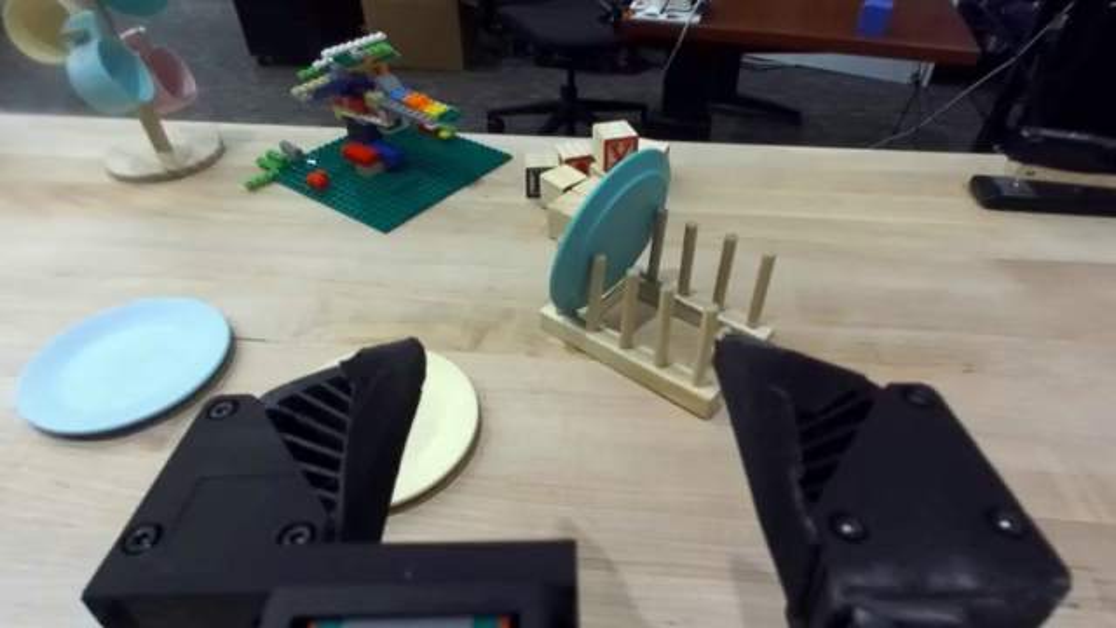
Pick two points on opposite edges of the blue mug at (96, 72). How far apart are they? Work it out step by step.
True size ~ 5.5 cm
Opposite edges: (77, 92), (124, 46)
Size in the image = sqrt((124 - 77)**2 + (92 - 46)**2) = 66 px
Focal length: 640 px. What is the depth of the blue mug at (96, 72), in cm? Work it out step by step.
Depth = focal length * true size / size in the image = 640 * 5.5 / 66 = 53.3 cm
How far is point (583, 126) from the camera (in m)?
2.57
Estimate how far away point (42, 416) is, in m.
0.36
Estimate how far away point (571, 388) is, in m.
0.38
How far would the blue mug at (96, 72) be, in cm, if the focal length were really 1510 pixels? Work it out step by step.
Depth = focal length * true size / size in the image = 1510 * 5.5 / 66 = 125.8 cm
